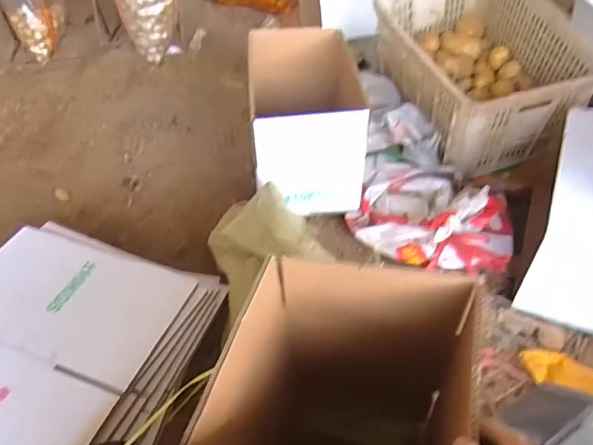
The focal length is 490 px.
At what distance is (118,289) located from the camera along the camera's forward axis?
90.2 centimetres

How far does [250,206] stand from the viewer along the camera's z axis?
1.03m

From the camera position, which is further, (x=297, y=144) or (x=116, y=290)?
(x=297, y=144)

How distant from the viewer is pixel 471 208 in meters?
1.06

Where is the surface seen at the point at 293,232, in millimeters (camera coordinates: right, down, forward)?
(-6, 21, 1002)

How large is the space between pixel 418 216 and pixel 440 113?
0.28m

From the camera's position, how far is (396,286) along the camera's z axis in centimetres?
60.6

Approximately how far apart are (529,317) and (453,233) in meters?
0.23

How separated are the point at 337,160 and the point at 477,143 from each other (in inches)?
14.95

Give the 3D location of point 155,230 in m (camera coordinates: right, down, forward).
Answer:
(-0.339, 0.020, 1.170)

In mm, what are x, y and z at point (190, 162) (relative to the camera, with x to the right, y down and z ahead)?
(-293, -165, 1344)

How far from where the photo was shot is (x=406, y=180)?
1.24 metres

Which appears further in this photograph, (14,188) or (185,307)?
(14,188)

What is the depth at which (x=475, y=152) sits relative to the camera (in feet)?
4.01

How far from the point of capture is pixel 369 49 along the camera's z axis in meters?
1.65

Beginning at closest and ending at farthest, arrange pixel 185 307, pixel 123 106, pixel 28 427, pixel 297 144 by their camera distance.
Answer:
pixel 28 427 → pixel 185 307 → pixel 297 144 → pixel 123 106

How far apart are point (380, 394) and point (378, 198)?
1.880 feet

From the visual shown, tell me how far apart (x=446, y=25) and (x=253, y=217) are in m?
0.95

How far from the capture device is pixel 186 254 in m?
1.14

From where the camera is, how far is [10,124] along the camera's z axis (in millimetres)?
1436

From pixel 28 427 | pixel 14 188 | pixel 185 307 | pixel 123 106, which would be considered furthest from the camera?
pixel 123 106

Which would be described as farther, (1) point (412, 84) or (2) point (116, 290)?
(1) point (412, 84)

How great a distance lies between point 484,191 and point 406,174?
238mm
